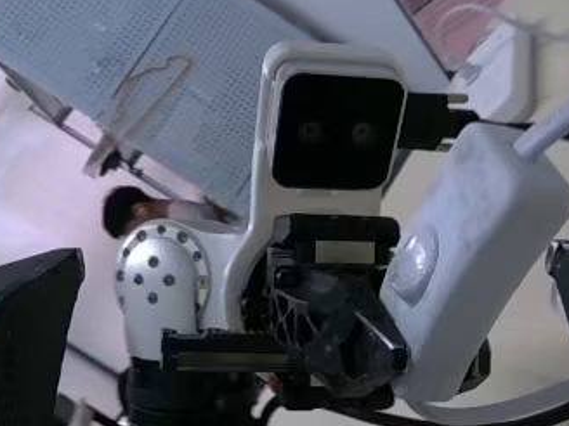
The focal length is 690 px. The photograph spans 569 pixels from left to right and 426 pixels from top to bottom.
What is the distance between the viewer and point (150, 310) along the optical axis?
29.2 cm

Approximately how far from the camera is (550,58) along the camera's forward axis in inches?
24.25

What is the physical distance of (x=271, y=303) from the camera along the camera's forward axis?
0.212 metres

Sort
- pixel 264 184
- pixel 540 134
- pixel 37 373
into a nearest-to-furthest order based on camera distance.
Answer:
pixel 37 373 < pixel 540 134 < pixel 264 184

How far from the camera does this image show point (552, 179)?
0.116 meters

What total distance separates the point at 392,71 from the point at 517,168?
109 mm

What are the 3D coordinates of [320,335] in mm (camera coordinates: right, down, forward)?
(8, 28, 157)

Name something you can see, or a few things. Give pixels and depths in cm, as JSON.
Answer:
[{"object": "switch", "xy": [472, 260], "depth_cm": 12.2}]

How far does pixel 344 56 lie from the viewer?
0.217m

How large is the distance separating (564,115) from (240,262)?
145 millimetres

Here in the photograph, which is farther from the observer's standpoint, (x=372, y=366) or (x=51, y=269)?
(x=372, y=366)

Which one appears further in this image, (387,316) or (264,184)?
(264,184)

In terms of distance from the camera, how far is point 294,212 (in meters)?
0.231

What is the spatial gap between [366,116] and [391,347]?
103mm

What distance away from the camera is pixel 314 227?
22.1 cm

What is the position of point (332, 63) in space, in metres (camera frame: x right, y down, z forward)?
(0.015, -0.047, 0.215)

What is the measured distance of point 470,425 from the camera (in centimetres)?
25.5
